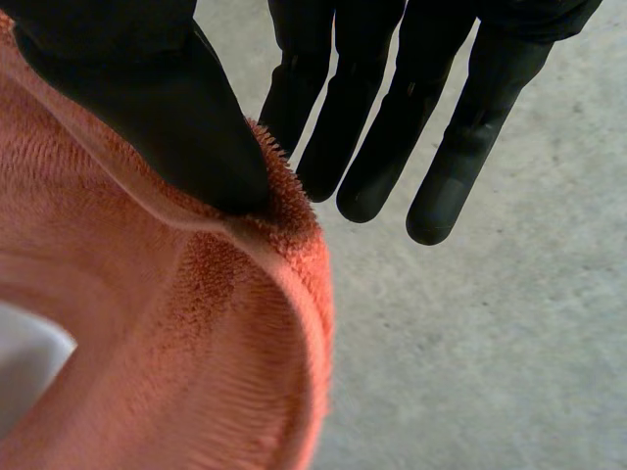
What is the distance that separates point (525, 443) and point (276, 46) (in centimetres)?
85.8

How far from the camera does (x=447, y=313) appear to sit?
0.701 metres

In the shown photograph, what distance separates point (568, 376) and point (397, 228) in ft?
1.311

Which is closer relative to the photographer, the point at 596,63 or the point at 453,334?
the point at 596,63

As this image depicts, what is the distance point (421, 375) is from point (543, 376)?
21.1cm

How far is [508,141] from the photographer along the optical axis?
2.045ft

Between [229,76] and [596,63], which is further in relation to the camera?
[229,76]

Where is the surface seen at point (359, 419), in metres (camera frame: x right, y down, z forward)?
(0.100, 0.383, 0.783)

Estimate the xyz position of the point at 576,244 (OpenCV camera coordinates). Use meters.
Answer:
(0.440, 0.021, 0.632)

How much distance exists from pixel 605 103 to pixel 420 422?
64.1 centimetres

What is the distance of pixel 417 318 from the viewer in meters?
0.715

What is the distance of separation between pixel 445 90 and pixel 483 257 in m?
0.289

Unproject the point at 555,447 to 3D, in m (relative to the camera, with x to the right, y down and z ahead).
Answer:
(0.453, 0.399, 0.705)

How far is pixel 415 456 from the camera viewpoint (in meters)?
0.771

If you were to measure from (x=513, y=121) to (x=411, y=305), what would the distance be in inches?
14.05

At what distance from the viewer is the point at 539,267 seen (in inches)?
25.64

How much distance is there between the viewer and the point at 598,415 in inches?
26.67

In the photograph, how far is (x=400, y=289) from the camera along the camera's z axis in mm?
712

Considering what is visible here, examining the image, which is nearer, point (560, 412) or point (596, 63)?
point (596, 63)

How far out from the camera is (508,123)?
24.33 inches

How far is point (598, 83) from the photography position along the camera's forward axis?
1.904 ft
